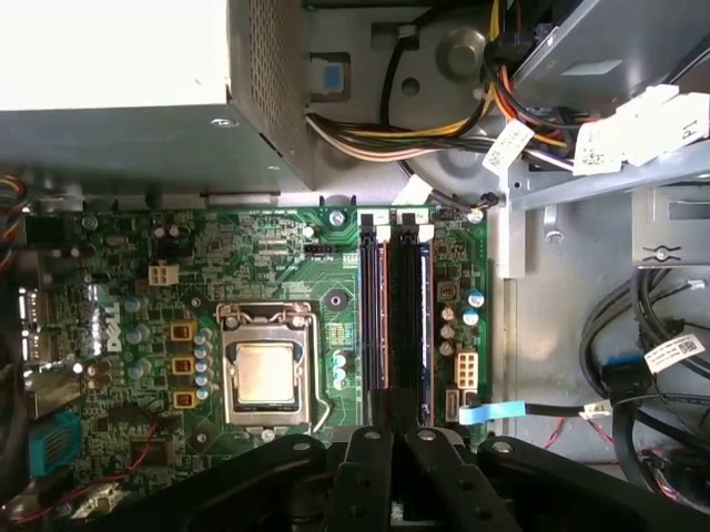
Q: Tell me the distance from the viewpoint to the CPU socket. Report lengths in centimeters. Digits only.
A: 23.1
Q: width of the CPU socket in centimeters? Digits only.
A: 4.8
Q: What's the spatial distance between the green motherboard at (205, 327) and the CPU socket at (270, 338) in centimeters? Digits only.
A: 3.6
